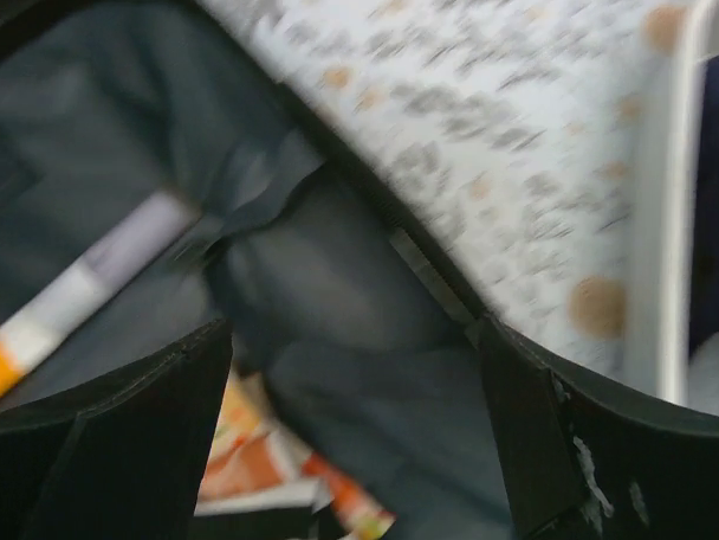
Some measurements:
The range from the camera to the spot at pixel (537, 83) is 31.8 centimeters.
Comparing how far the spot at pixel (367, 227) and the spot at pixel (716, 116) are from the camera, the farther is the spot at pixel (716, 116).
Relative to the camera, the spot at pixel (70, 46) sits at a depth of 24.0 centimeters.
The distance from the camera to the spot at pixel (483, 128) is 31.4 centimeters.
The distance from the camera to the spot at pixel (186, 134) is 27.6 centimeters.
The camera sees the spot at pixel (130, 270) at a depth of 28.5 centimeters.
